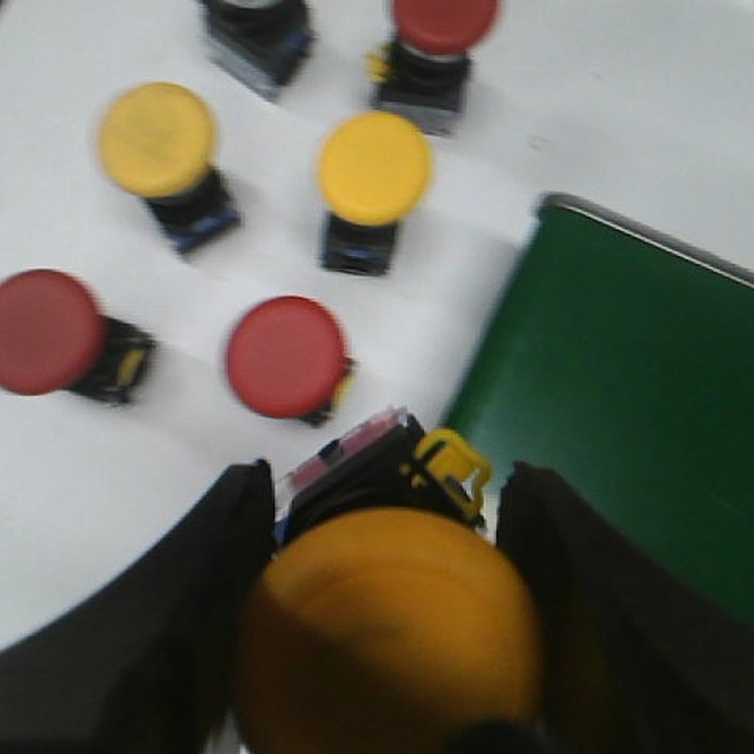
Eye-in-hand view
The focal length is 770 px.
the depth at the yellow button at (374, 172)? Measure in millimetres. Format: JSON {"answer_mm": 245}
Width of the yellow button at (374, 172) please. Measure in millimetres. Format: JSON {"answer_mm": 36}
